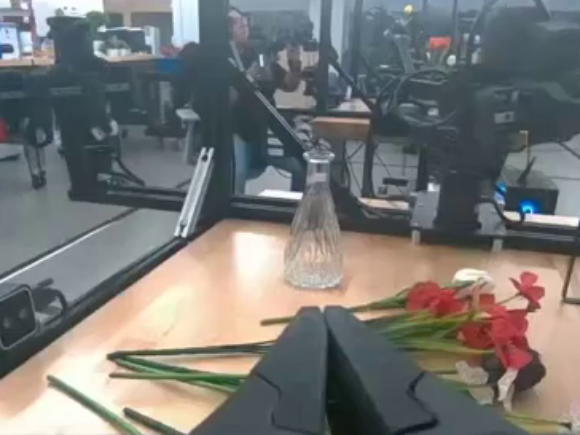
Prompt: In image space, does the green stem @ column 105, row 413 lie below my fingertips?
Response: Yes.

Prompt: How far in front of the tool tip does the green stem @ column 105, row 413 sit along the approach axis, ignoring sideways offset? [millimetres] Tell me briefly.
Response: About 210 mm along the axis.

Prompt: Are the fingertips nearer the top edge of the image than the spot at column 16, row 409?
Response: Yes.

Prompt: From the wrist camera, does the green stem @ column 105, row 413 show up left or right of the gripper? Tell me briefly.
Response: I'd say left.

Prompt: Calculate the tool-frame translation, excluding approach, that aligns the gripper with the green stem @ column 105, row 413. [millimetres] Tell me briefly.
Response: Shift 133 mm left and 187 mm down.

